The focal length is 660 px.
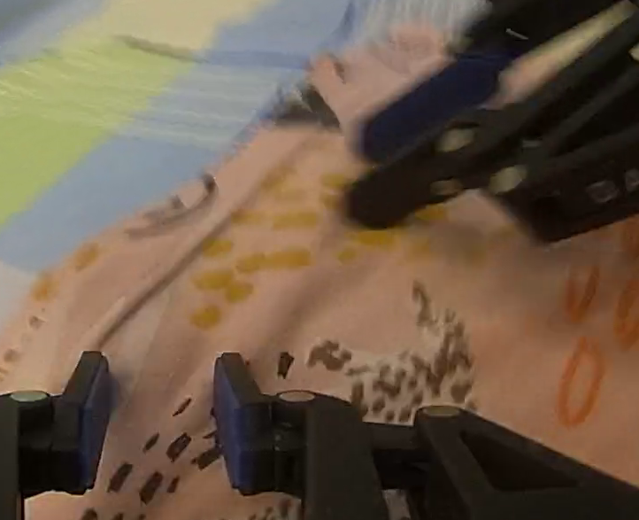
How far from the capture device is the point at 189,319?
171 mm

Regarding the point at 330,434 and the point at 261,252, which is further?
the point at 261,252

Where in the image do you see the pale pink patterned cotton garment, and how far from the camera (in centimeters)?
(396, 352), 16.5 centimeters

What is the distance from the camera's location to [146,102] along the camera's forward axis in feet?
1.058

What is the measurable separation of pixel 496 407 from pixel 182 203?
0.363 feet

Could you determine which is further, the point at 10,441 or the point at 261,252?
the point at 261,252

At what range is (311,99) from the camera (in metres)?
0.235

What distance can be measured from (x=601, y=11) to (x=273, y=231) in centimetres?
11.7

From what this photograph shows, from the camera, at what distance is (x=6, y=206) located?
27.7cm

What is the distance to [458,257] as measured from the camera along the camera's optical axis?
0.186 meters

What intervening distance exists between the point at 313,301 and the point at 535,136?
0.071 m

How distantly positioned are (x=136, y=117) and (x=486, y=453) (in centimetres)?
27.1

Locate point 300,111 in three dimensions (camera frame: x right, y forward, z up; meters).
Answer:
(-0.006, 0.232, 0.053)

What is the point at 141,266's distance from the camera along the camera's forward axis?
18.1cm

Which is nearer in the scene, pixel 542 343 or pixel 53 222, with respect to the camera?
pixel 542 343

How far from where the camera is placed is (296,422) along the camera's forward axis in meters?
0.109

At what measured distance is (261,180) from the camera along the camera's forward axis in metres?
0.206

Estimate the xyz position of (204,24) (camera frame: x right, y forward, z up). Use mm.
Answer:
(-68, 383, 145)
